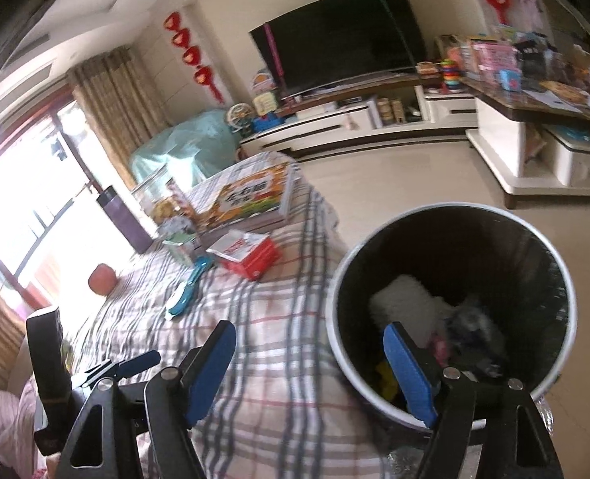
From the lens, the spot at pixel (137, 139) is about 212.1 centimetres away.
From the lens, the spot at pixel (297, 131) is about 178.6 centimetres away.
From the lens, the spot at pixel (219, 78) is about 189.8 centimetres away.
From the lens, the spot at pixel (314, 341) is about 17.8 centimetres away.
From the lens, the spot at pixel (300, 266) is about 25.9 centimetres away.
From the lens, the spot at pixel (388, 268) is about 23.5 centimetres away.
